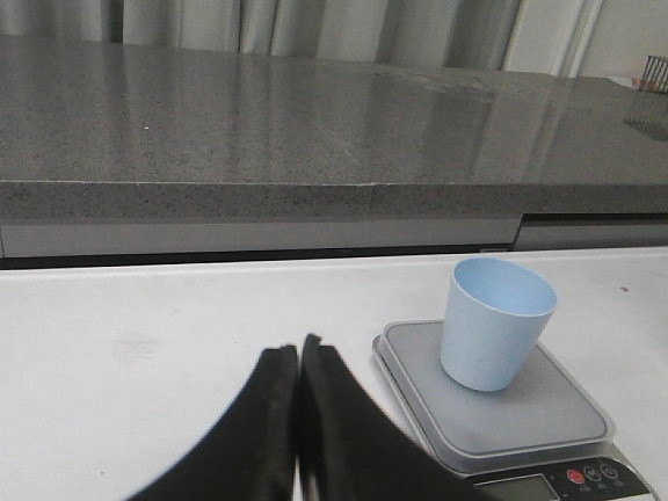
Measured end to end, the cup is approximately 102 millimetres.
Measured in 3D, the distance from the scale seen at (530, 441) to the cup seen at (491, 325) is 87 millimetres.
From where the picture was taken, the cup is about 396 millimetres away.
